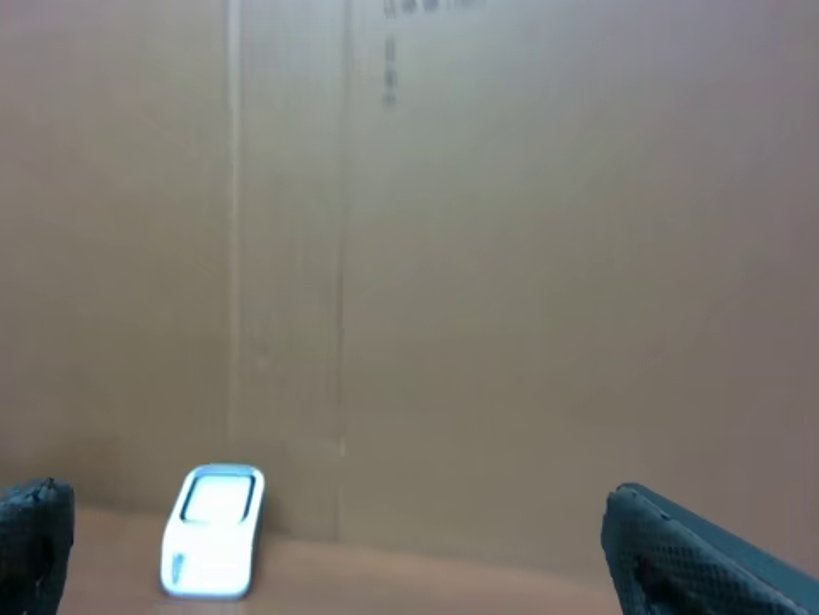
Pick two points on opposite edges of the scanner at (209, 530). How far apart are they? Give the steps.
Physical size ≈ 9.6 cm
Opposite edges: (164, 528), (258, 534)
Apparent size = √((258 - 164)² + (534 - 528)²) = 94 px
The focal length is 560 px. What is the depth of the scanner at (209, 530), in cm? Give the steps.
Depth = focal length · physical size / apparent size = 560 · 9.6 / 94 = 57.2 cm
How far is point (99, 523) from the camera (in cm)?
70.2
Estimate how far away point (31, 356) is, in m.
0.766
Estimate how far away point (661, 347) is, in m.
0.558
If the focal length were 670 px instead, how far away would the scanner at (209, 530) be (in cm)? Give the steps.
Depth = focal length · physical size / apparent size = 670 · 9.6 / 94 = 68.4 cm
